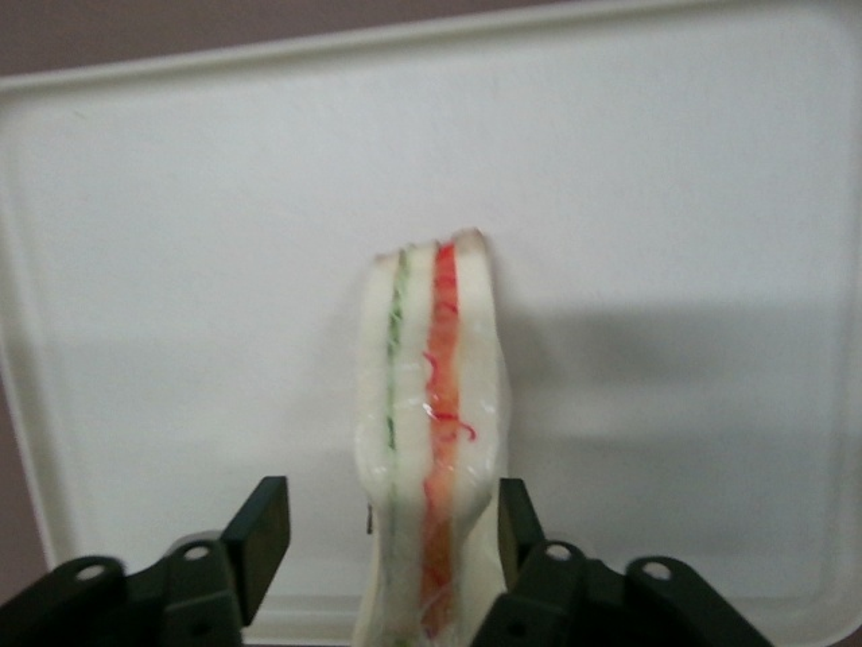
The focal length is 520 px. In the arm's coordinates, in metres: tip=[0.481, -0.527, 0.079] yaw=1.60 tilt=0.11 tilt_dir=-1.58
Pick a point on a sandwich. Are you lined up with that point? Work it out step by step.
Sandwich: at (431, 432)
Going straight down, the gripper lands at: (395, 497)
Error right in the picture ≈ 0.012 m
Error up in the picture ≈ 0.021 m
Picture right, in the arm's axes = (cos(yaw), sin(yaw)) = (cos(1.60), sin(1.60)) = (-0.029, 1.000)
Picture up, in the arm's axes = (-sin(yaw), cos(yaw)) = (-1.000, -0.029)
Move = error right · picture right + error up · picture up = 0.012 · (-0.029, 1.000) + 0.021 · (-1.000, -0.029) = (-0.021, 0.011) m
Target = tip + move = (0.481, -0.527) + (-0.021, 0.011) = (0.460, -0.516) m
Distance to move = √((-0.021)² + 0.011²) = 0.024 m
Lined up (within 0.02 m)? 0.024 ≥ 0.02, so no
